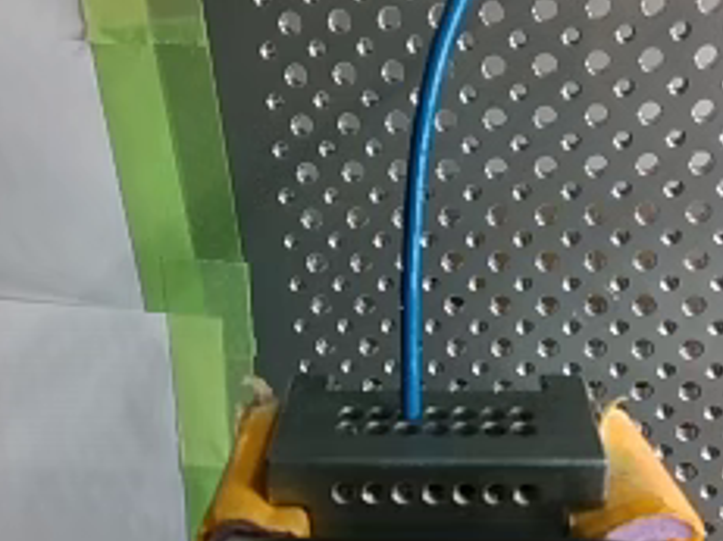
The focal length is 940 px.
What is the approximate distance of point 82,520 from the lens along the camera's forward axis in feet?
1.63

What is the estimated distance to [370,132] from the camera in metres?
0.39

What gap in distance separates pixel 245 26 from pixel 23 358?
200mm

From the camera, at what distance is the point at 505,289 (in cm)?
39.9

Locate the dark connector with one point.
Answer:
(436, 455)

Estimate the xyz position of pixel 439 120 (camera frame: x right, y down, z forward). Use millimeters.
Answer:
(32, -61, 383)

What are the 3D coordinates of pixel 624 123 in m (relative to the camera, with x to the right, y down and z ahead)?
(0.103, -0.057, 0.366)

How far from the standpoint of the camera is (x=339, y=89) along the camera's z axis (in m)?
0.39

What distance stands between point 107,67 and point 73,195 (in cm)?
6.1

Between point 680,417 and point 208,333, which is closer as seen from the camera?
point 680,417

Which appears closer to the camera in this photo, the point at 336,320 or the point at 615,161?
the point at 615,161

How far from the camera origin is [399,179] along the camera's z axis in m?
0.39

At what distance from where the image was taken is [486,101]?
1.227ft

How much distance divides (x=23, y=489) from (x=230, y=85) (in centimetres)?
25.0

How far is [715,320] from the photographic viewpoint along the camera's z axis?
0.39 meters

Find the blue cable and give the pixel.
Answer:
[420, 207]

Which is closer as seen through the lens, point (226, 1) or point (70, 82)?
point (226, 1)

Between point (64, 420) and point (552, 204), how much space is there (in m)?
0.26

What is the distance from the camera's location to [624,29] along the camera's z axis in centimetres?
35.7
